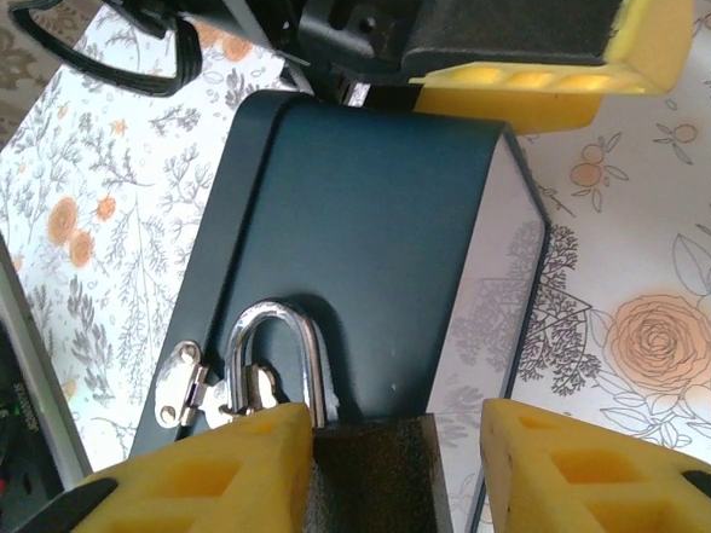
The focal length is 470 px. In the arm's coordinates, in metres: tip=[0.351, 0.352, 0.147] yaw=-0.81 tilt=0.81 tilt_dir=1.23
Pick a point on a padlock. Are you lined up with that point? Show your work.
Padlock: pixel (363, 479)
Spot straight below the gripper: (396, 422)
Gap right in the image: about -0.002 m
Gap up in the image: about -0.009 m
Image right, in the arm's axes = (cos(yaw), sin(yaw)) = (cos(-0.81), sin(-0.81)) = (0.689, -0.724)
Image up, in the arm's axes = (-sin(yaw), cos(yaw)) = (0.724, 0.689)
Move = gap right * image right + gap up * image up = -0.002 * (0.689, -0.724) + (-0.009) * (0.724, 0.689) = (-0.008, -0.005) m
Target = tip + move = (0.351, 0.352) + (-0.008, -0.005) = (0.343, 0.347) m
Length of the move = sqrt((-0.008)^2 + (-0.005)^2) = 0.009 m
Lined up (within 0.02 m)? 0.009 < 0.02, so yes
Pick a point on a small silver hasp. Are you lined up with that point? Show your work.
Small silver hasp: pixel (181, 382)
Spot straight below the gripper: (396, 422)
Gap right in the image: about -0.064 m
Gap up in the image: about 0.007 m
Image right, in the arm's axes = (cos(yaw), sin(yaw)) = (cos(-0.81), sin(-0.81)) = (0.689, -0.724)
Image up, in the arm's axes = (-sin(yaw), cos(yaw)) = (0.724, 0.689)
Move = gap right * image right + gap up * image up = -0.064 * (0.689, -0.724) + 0.007 * (0.724, 0.689) = (-0.039, 0.051) m
Target = tip + move = (0.351, 0.352) + (-0.039, 0.051) = (0.312, 0.403) m
Length of the move = sqrt((-0.039)^2 + 0.051^2) = 0.064 m
Lined up (within 0.02 m)? 0.064 >= 0.02, so no
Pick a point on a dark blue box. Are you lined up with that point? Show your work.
Dark blue box: pixel (363, 231)
Spot straight below the gripper: (396, 422)
Gap right in the image: about -0.012 m
Gap up in the image: about 0.043 m
Image right, in the arm's axes = (cos(yaw), sin(yaw)) = (cos(-0.81), sin(-0.81)) = (0.689, -0.724)
Image up, in the arm's axes = (-sin(yaw), cos(yaw)) = (0.724, 0.689)
Move = gap right * image right + gap up * image up = -0.012 * (0.689, -0.724) + 0.043 * (0.724, 0.689) = (0.023, 0.038) m
Target = tip + move = (0.351, 0.352) + (0.023, 0.038) = (0.374, 0.390) m
Length of the move = sqrt(0.023^2 + 0.038^2) = 0.044 m
Lined up (within 0.02 m)? 0.044 >= 0.02, so no
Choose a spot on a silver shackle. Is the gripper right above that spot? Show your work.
Silver shackle: pixel (281, 346)
Spot straight below the gripper: (396, 422)
Gap right in the image: about -0.036 m
Gap up in the image: about 0.015 m
Image right, in the arm's axes = (cos(yaw), sin(yaw)) = (cos(-0.81), sin(-0.81)) = (0.689, -0.724)
Image up, in the arm's axes = (-sin(yaw), cos(yaw)) = (0.724, 0.689)
Move = gap right * image right + gap up * image up = -0.036 * (0.689, -0.724) + 0.015 * (0.724, 0.689) = (-0.014, 0.036) m
Target = tip + move = (0.351, 0.352) + (-0.014, 0.036) = (0.337, 0.388) m
Length of the move = sqrt((-0.014)^2 + 0.036^2) = 0.039 m
Lined up (within 0.02 m)? 0.039 >= 0.02, so no
